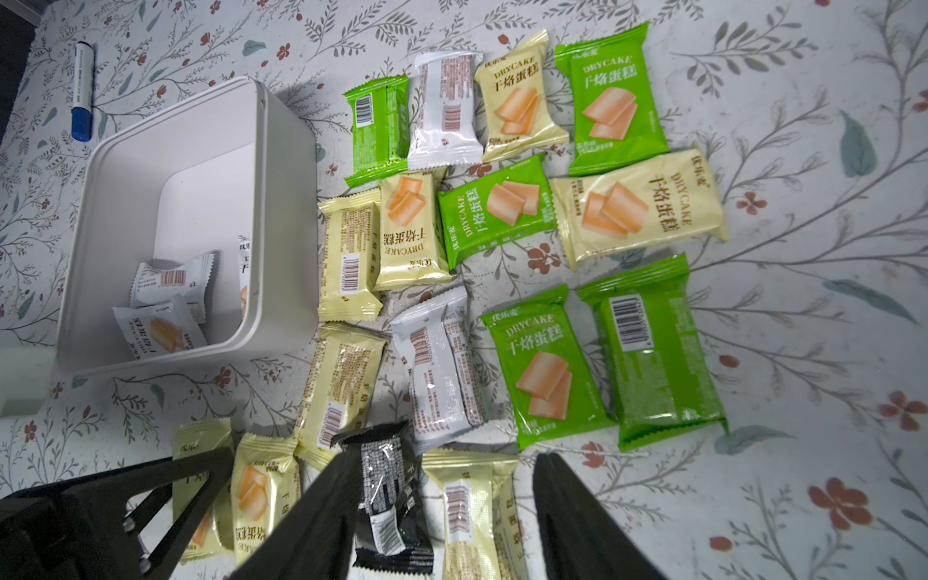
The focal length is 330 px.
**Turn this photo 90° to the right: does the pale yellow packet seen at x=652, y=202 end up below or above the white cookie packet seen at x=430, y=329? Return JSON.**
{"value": "below"}

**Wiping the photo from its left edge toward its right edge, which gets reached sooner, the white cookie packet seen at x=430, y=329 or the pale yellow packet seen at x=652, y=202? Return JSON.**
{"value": "the white cookie packet"}

